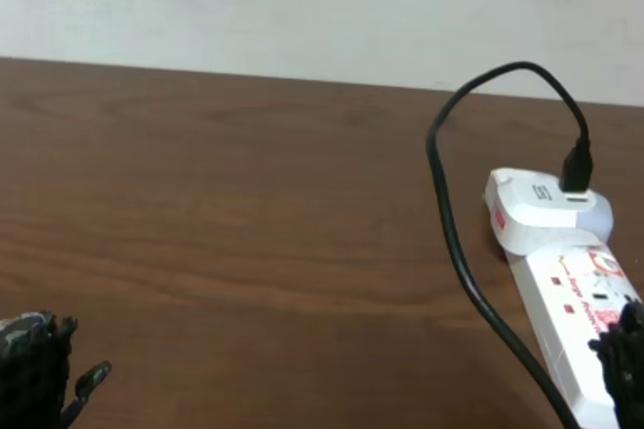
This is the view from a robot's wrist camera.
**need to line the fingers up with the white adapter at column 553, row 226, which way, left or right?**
Confirmed: right.

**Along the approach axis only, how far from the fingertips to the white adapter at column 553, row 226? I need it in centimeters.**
It's 21.3 centimeters.

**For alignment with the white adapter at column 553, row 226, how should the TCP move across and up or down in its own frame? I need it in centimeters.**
It's 13.6 centimeters to the right and 10.0 centimeters down.

